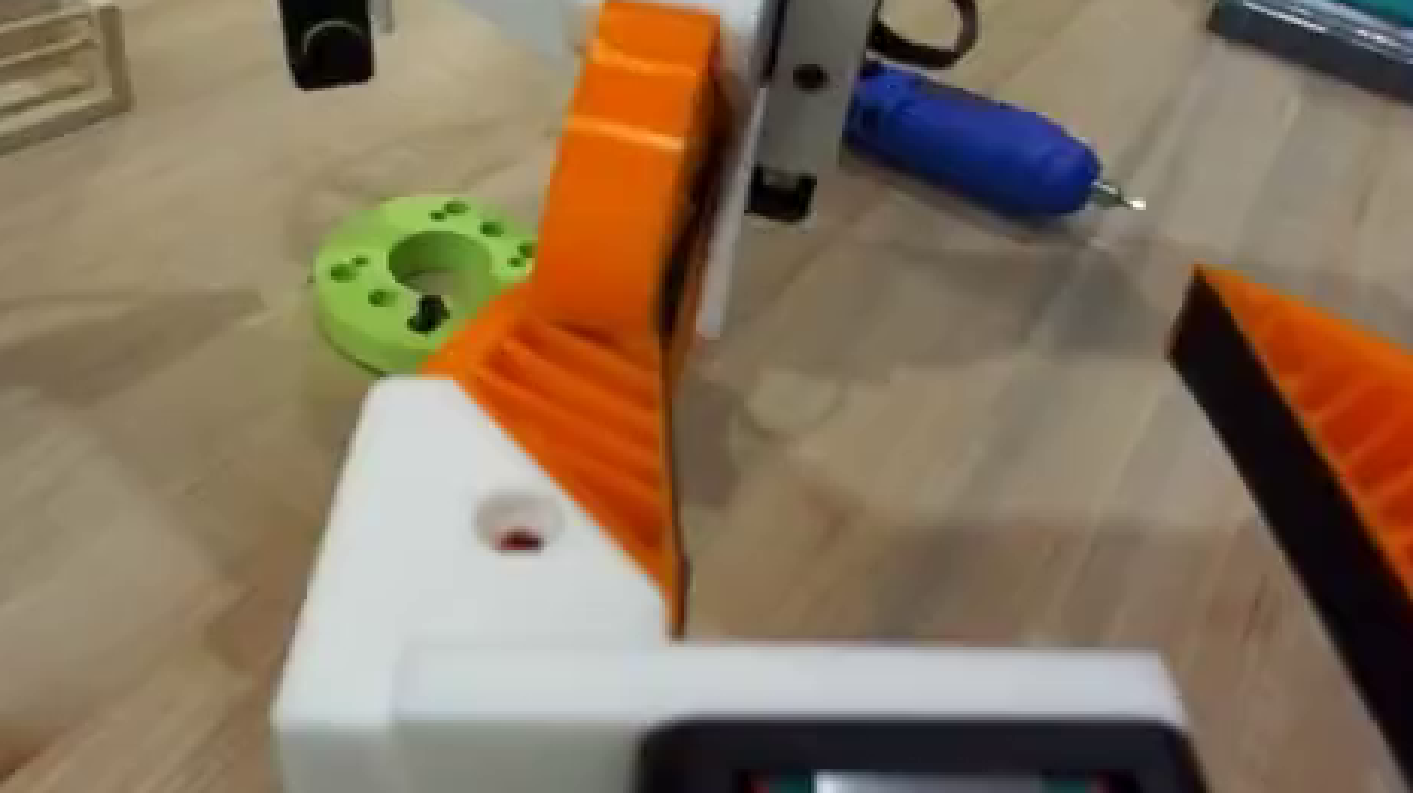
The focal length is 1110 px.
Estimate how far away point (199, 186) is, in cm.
45.4
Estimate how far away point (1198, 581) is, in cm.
36.9
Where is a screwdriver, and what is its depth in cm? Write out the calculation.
Pixel: (952, 138)
Opposite edges: (976, 203), (1017, 108)
Size in the image = √((1017 - 976)² + (203 - 108)²) = 103 px
Physical size ≈ 4.8 cm
Distance from the camera = focal length · physical size / size in the image = 1110 · 4.8 / 103 = 51.7 cm
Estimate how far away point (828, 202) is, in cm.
51.5
